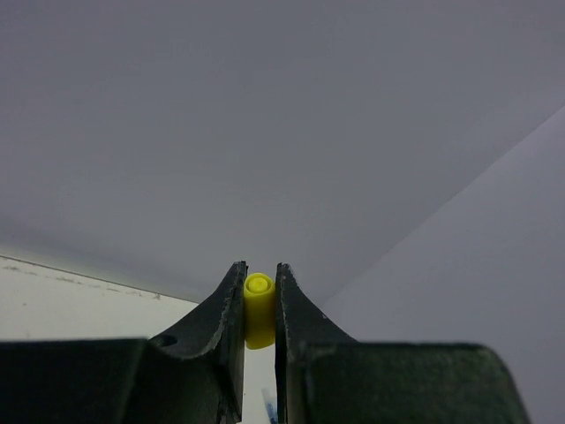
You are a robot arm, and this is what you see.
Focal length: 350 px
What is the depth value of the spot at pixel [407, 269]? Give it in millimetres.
approx. 877 mm
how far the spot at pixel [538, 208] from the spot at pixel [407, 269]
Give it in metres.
approx. 0.32 m
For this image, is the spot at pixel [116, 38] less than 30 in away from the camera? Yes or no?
yes
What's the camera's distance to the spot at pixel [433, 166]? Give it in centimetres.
approx. 74 cm
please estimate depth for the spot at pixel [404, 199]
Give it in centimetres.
approx. 79 cm
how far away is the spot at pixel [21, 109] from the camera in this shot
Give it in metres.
approx. 0.39 m
